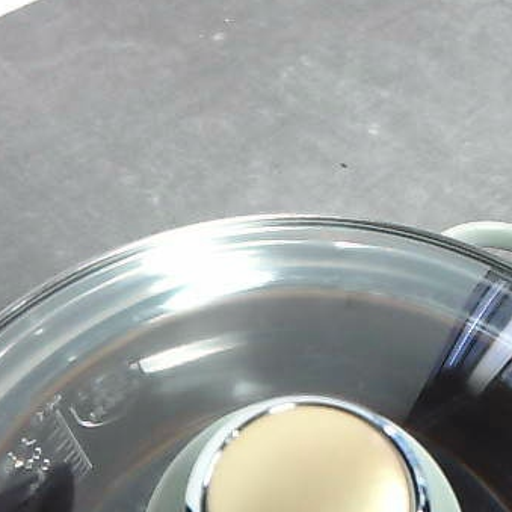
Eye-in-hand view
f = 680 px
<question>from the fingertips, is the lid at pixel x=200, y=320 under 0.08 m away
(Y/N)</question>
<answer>N</answer>
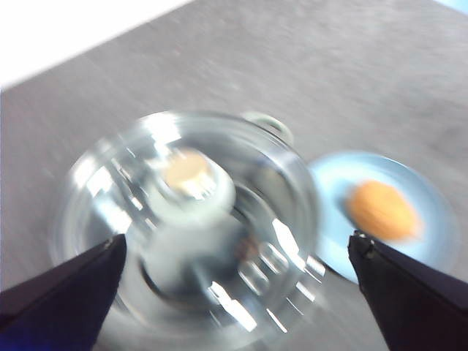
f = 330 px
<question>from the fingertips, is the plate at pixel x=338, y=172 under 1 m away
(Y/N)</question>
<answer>Y</answer>
